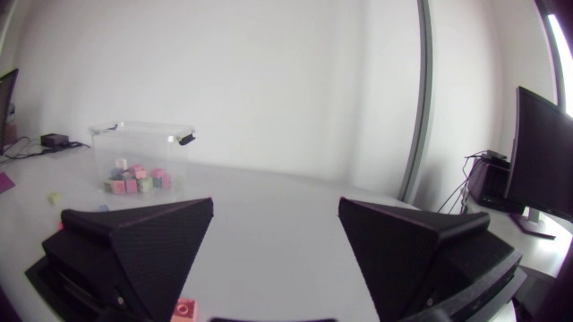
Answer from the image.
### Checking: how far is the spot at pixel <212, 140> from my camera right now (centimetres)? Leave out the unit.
79

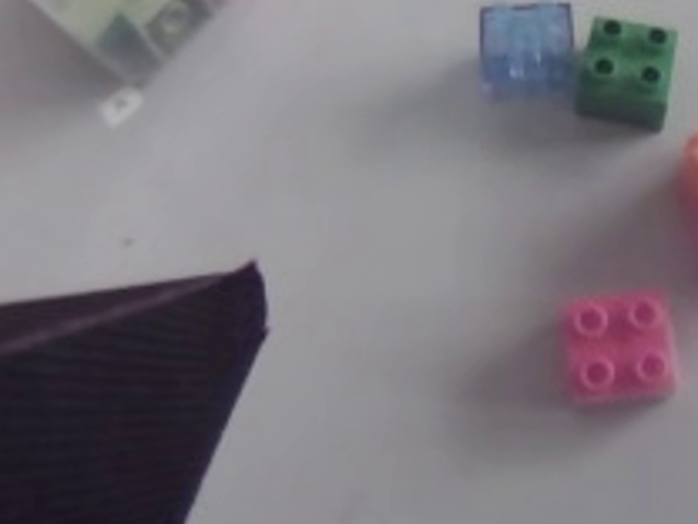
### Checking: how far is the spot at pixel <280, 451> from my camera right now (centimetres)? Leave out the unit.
25

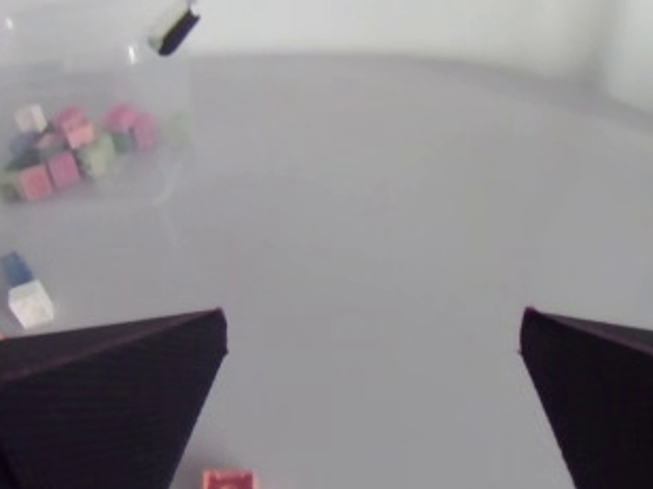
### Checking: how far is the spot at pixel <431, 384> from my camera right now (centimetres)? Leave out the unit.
32

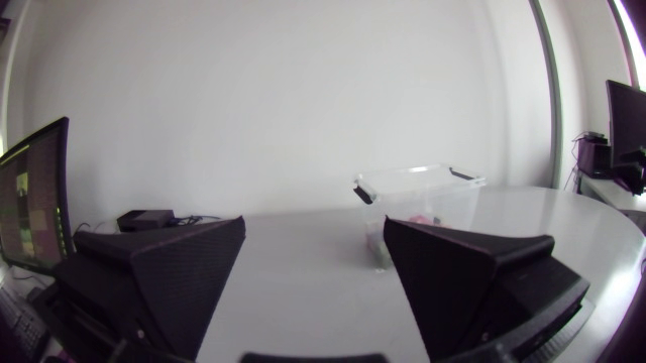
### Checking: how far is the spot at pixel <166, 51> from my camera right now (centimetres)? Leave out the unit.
69

